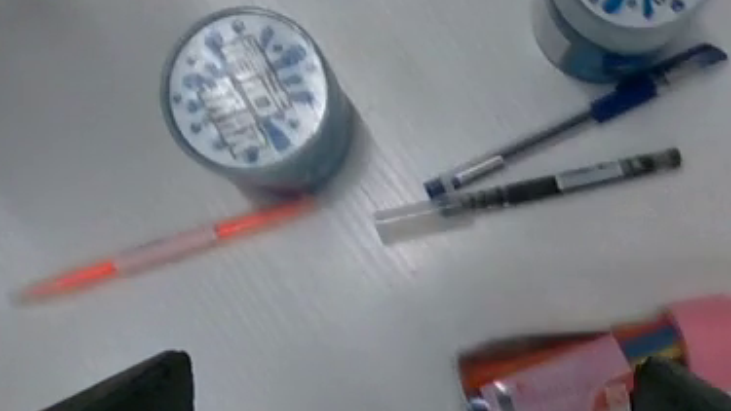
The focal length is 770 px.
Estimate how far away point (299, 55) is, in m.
0.284
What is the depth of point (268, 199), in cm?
35.0
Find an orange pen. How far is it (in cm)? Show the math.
Position in the image: (195, 240)
Edge pixels: (18, 299), (312, 201)
Apparent size = √((312 - 18)² + (299 - 201)²) = 310 px
Actual size ≈ 14.3 cm
Distance = focal length · actual size / apparent size = 770 · 14.3 / 310 = 35.5 cm
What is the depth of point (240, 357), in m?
0.350
